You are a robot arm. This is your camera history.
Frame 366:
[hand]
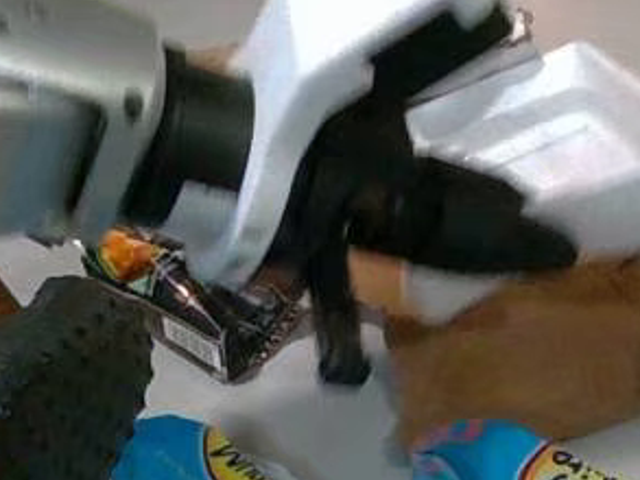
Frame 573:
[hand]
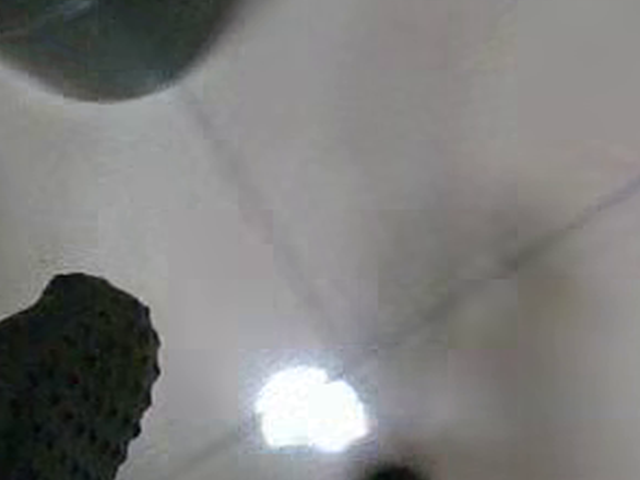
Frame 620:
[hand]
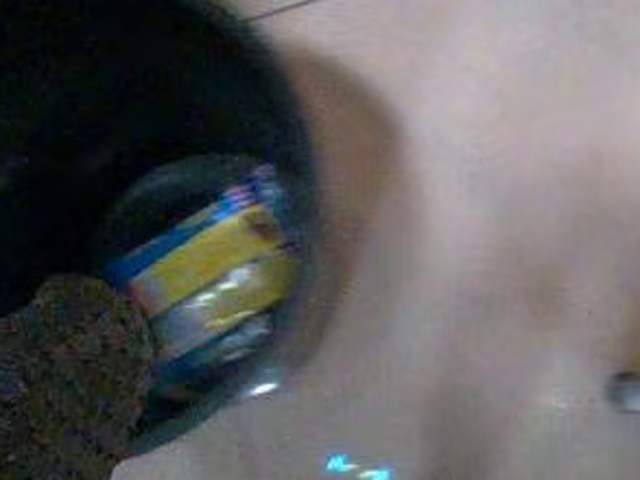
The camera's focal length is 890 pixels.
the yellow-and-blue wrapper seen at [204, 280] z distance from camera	63.4 centimeters.
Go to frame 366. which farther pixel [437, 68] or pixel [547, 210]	Pixel [547, 210].
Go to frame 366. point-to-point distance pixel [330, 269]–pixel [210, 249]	3.3 centimeters.
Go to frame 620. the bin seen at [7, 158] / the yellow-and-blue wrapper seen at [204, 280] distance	15.5 centimeters.
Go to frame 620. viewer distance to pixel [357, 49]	68.0 centimeters.
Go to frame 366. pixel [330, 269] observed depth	24.2 centimeters.
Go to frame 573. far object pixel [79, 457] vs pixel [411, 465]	Pixel [411, 465].
